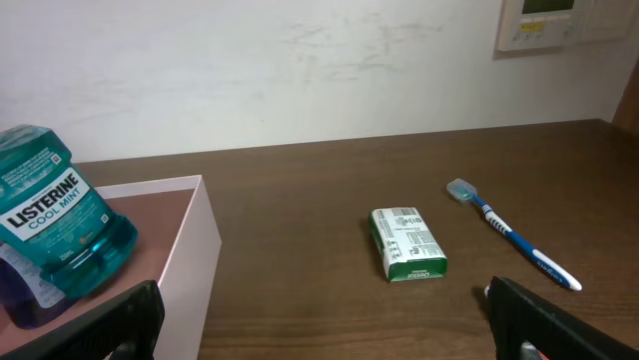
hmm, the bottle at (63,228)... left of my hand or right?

left

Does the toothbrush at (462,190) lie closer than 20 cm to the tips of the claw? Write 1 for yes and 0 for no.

0

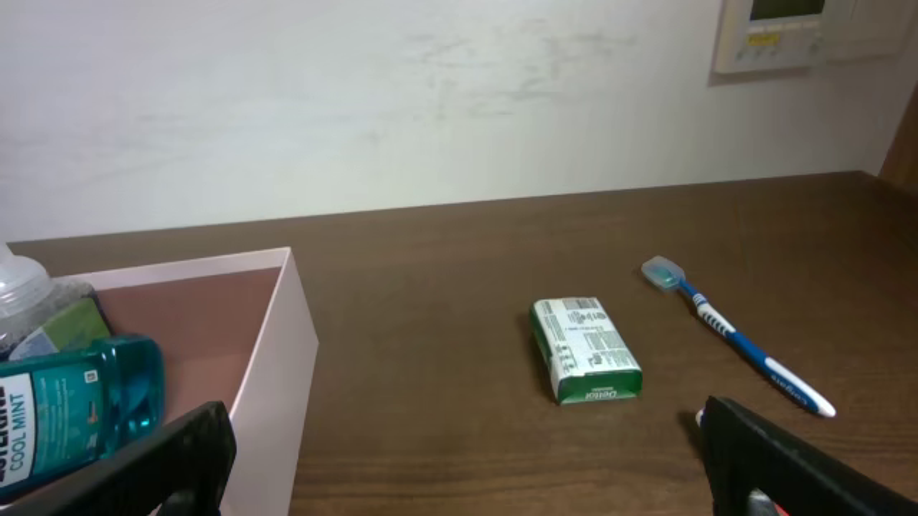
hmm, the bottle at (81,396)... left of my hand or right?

left

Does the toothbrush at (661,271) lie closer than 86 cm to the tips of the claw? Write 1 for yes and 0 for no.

1

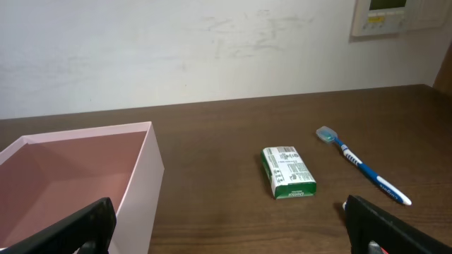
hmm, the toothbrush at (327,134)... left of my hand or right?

right

